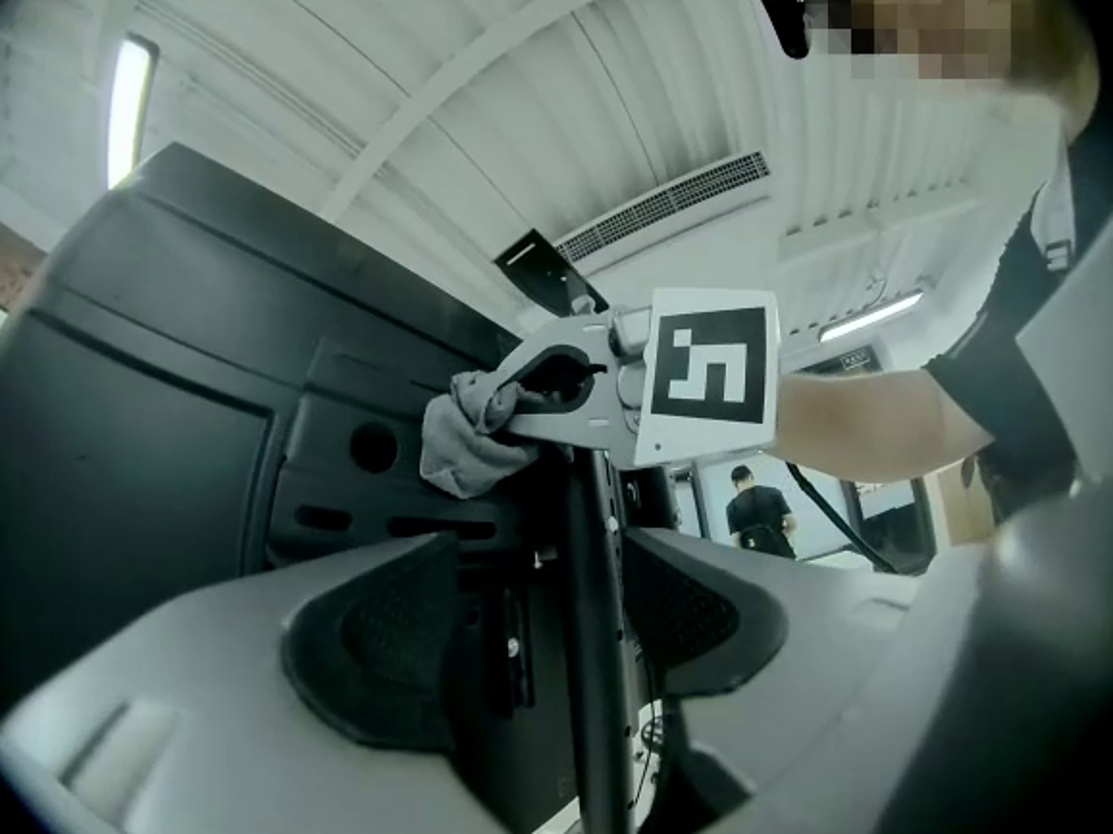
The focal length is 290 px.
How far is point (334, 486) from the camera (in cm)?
13.2
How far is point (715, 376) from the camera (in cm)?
11.8
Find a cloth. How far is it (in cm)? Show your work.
Location: (465, 445)
Edge pixels: (455, 374), (486, 489)
Size in pixels = √((486 - 455)² + (489 - 374)²) = 119 px
Actual size ≈ 8.3 cm
Depth = focal length · actual size / size in pixels = 290 · 8.3 / 119 = 20.2 cm
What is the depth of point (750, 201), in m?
1.103
